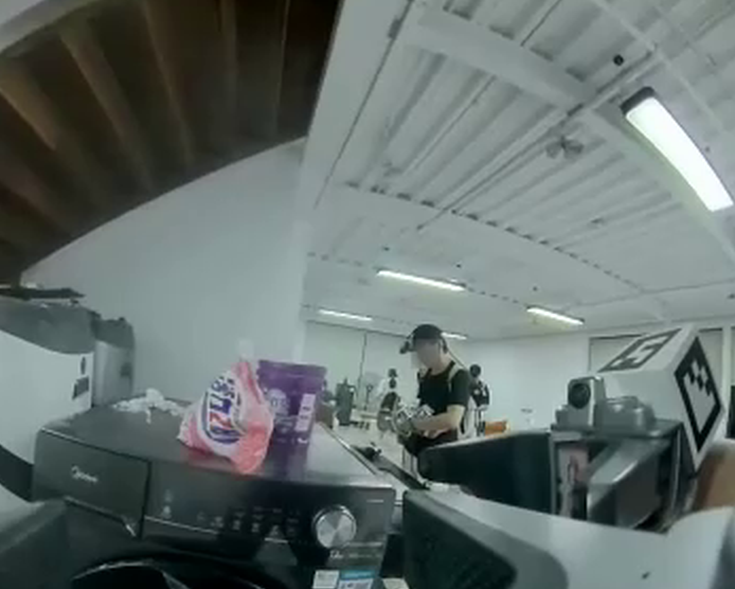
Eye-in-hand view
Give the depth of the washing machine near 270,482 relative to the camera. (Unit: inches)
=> I'd estimate 15.0 inches.
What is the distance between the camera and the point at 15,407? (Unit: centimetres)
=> Maybe 35.6 centimetres.
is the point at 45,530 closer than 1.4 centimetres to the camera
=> No.
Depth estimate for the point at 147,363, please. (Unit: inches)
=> The camera is 56.9 inches from the point at 147,363.
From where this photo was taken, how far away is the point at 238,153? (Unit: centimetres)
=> It's 184.8 centimetres away.
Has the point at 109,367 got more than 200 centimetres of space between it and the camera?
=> No.
